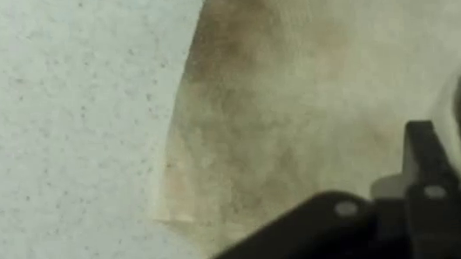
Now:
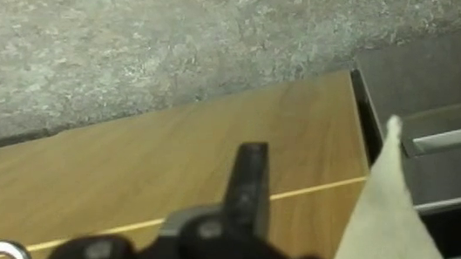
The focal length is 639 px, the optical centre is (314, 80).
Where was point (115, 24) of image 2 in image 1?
out of view
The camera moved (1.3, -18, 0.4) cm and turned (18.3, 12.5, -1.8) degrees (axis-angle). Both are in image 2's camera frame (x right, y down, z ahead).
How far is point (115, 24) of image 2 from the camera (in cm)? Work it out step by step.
Match in image 1: out of view, so can't triangulate
Depth ≈ 109.8 cm
